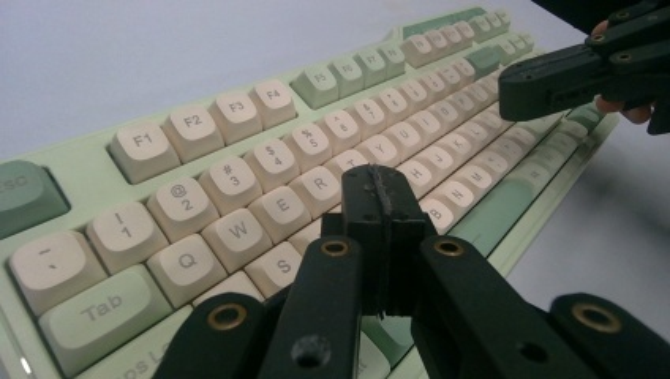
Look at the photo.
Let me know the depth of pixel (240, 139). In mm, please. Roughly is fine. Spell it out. One hundred forty-one millimetres.
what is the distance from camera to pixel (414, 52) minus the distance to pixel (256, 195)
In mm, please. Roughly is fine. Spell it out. Eighty-three millimetres.
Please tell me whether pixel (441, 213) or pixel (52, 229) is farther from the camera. Pixel (441, 213).
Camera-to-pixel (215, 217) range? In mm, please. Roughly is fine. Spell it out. One hundred seventeen millimetres.
